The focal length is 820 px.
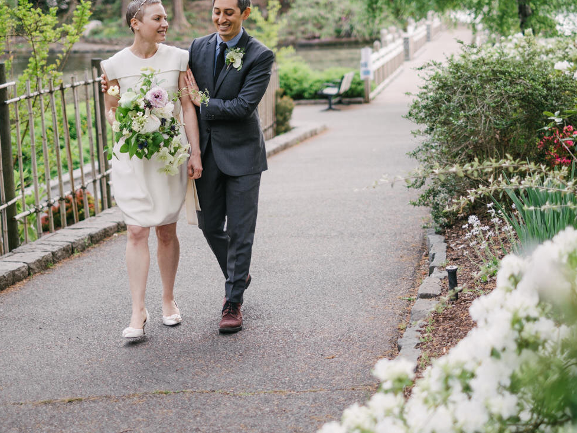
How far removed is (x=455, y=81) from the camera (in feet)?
21.8

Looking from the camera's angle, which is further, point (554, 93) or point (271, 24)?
point (271, 24)

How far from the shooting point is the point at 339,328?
488 cm

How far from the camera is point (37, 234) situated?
7298 millimetres

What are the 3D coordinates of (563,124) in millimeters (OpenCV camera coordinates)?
(2277, -764, 6813)

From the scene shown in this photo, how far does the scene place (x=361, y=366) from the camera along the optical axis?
4226mm

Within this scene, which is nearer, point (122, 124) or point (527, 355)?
point (527, 355)

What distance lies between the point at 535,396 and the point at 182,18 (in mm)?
46362

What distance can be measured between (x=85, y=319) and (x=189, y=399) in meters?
1.61

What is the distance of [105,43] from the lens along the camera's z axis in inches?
1820

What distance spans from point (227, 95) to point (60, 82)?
11.3 feet

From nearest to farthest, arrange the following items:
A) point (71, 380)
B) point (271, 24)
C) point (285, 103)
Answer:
point (71, 380)
point (285, 103)
point (271, 24)

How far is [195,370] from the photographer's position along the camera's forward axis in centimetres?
428

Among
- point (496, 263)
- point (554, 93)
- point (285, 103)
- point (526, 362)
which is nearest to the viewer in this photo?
point (526, 362)

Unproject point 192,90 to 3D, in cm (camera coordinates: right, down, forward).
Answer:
(-55, -72, 466)

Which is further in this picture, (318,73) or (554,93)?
(318,73)

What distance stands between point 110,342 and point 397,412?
113 inches

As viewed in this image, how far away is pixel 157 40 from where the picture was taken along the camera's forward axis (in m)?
4.62

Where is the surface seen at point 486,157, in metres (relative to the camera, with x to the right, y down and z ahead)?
(1.61, -0.48, 6.68)

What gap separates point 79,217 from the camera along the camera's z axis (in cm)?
849

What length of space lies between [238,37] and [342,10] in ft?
121

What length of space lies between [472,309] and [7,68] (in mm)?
6922

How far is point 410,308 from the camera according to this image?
5109 mm
